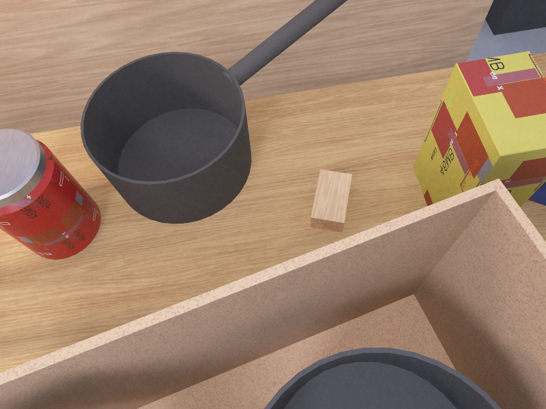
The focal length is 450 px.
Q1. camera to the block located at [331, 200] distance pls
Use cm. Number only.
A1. 48.7

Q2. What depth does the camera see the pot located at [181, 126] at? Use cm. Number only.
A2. 57.0

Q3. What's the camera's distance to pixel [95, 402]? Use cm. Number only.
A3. 34.0

